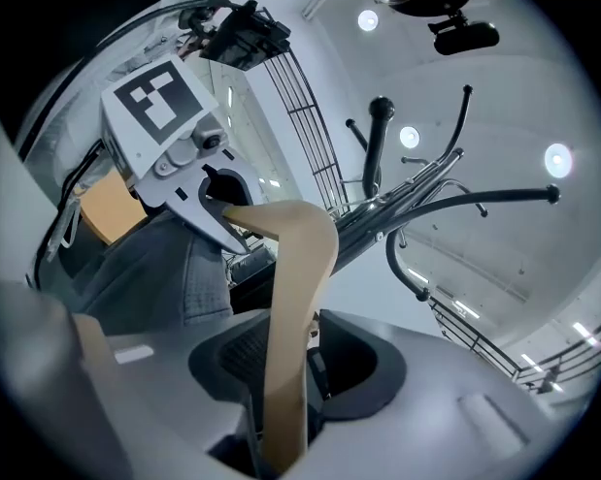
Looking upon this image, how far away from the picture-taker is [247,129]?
3.22 metres

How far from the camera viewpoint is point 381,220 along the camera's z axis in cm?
16.1

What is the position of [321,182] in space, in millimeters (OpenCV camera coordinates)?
(588, -1581, 3866)

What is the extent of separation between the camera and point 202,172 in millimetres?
119

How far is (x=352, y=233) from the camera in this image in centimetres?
16.5

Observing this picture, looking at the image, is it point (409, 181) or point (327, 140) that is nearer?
point (409, 181)

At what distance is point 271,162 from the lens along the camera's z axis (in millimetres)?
3964

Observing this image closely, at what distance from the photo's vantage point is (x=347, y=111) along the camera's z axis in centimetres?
313.3

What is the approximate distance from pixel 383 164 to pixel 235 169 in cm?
523.4

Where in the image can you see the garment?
[155, 275]

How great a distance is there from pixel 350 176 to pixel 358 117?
1.78 m

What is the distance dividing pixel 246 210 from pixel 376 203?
147 mm

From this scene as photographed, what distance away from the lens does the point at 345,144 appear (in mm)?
3586

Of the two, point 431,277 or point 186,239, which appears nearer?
point 186,239

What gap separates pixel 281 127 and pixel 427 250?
6.04 metres

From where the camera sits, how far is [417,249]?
467.5 centimetres

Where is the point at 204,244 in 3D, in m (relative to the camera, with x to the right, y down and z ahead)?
(-0.099, 0.005, 0.136)

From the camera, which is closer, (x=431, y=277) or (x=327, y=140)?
(x=327, y=140)
